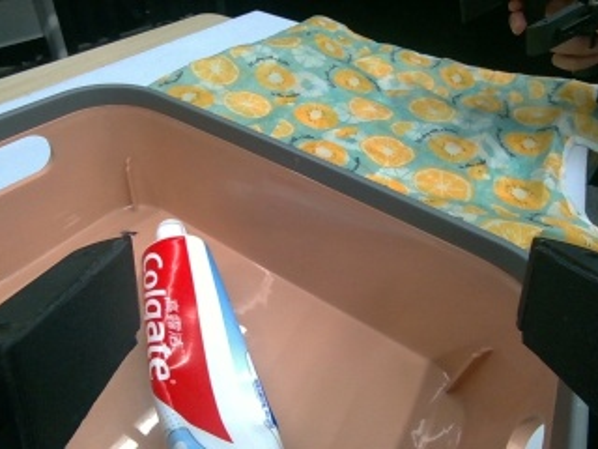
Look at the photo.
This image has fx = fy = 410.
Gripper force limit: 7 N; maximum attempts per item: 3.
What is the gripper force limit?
The gripper force limit is 7 N.
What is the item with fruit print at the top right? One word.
Cloth
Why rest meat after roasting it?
Resting lets the juices settle back through the meat, so fewer run out when it is carved.
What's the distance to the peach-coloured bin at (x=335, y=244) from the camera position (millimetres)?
Approx. 213 mm.
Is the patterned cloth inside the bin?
No, it's outside the bin.
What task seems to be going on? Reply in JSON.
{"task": "picking up or placing a toothpaste tube in a bin"}
